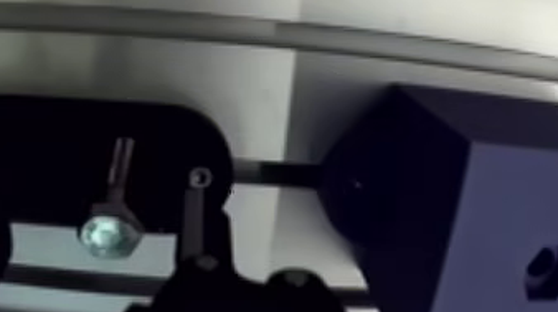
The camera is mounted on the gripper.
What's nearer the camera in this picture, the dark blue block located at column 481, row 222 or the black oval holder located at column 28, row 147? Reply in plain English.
Of the dark blue block located at column 481, row 222 and the black oval holder located at column 28, row 147, the lower depth value goes to the dark blue block.
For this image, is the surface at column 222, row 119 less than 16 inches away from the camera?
Yes
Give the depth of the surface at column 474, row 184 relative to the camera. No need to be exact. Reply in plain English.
From the viewpoint of this photo, the surface at column 474, row 184 is 6 inches away.
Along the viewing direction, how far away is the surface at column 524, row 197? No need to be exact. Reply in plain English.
From the lens, the surface at column 524, row 197 is about 6 inches away.
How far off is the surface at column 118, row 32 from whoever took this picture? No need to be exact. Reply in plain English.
The distance from the camera to the surface at column 118, row 32 is 8 inches.
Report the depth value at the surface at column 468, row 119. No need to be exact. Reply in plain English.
The surface at column 468, row 119 lies at roughly 7 inches from the camera.
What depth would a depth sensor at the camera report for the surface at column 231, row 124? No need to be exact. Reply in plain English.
The depth of the surface at column 231, row 124 is 9 inches.
